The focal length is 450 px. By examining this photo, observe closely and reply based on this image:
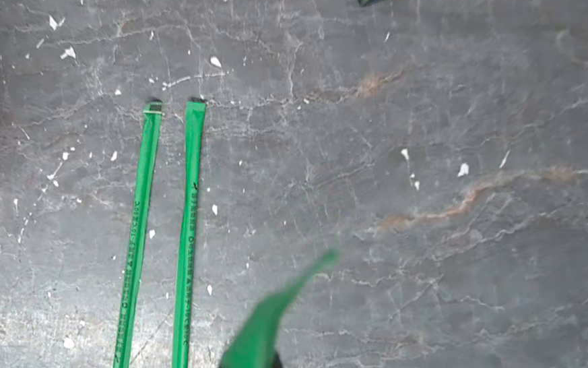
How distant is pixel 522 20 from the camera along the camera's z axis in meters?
0.358

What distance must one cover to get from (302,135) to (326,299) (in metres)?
0.118

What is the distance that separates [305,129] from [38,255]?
21.9cm

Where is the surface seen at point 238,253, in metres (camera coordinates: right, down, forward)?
(-0.044, 0.047, 0.353)

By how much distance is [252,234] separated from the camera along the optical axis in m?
0.353

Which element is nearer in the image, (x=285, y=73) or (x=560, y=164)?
(x=285, y=73)

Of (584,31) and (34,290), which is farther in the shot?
(584,31)

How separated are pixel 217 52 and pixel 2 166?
179 mm

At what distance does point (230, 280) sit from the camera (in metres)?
0.355

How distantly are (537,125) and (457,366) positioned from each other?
18.6 cm

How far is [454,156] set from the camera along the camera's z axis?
365 mm

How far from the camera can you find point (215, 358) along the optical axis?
0.361 meters

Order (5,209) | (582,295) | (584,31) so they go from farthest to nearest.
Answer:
(582,295), (584,31), (5,209)

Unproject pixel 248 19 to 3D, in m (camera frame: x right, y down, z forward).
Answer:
(-0.036, -0.118, 0.332)

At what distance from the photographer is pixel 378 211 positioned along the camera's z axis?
1.191 ft

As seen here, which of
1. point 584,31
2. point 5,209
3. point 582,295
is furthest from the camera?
point 582,295

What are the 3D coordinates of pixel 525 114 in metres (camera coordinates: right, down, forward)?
(0.180, -0.053, 0.368)

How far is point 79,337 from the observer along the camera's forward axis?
347 mm

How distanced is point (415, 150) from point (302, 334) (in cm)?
15.8

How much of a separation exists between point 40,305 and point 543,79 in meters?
0.419

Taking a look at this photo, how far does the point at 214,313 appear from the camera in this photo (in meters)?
0.357

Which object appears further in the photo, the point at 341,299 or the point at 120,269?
the point at 341,299

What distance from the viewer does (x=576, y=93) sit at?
371mm
